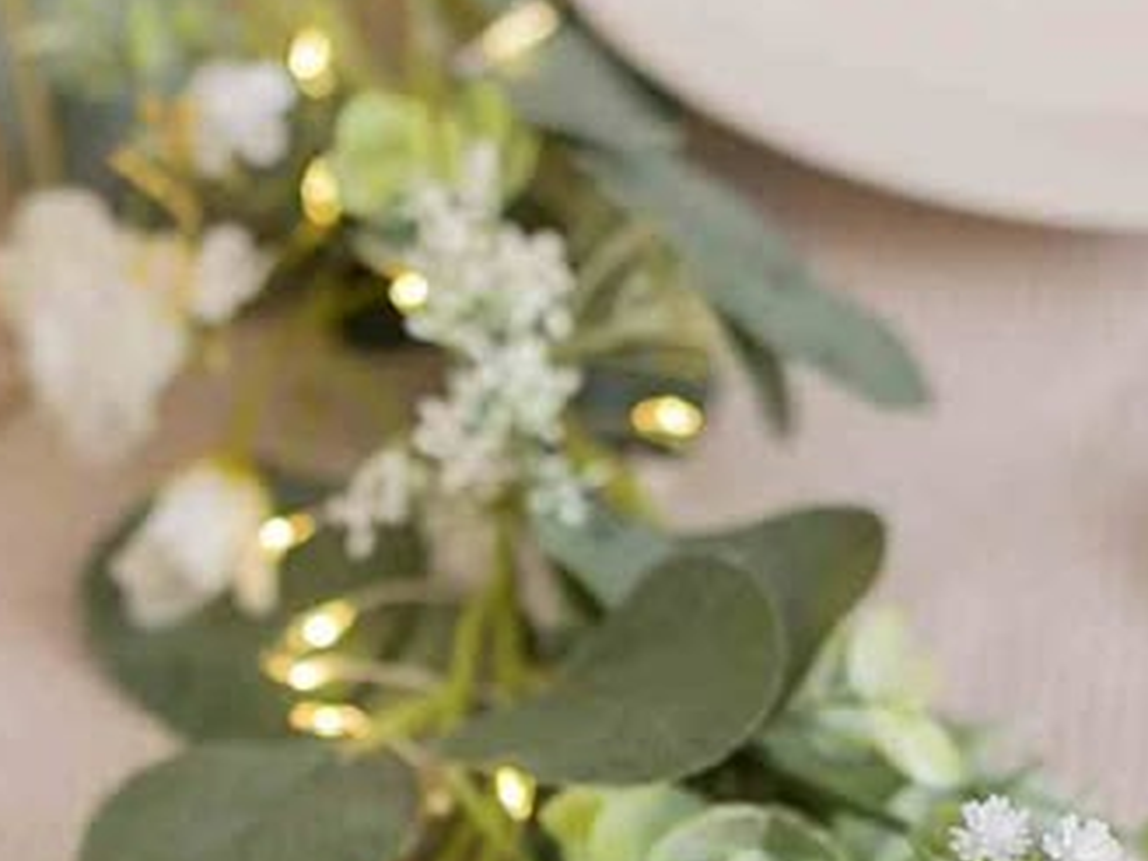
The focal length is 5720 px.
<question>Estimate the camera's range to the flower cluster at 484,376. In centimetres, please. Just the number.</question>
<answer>79.0</answer>
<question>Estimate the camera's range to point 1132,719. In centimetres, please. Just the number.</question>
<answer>82.0</answer>
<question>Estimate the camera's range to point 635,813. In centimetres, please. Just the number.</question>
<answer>73.9</answer>
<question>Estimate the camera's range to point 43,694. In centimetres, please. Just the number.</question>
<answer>83.5</answer>
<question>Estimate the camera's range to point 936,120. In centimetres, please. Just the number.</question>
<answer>85.8</answer>
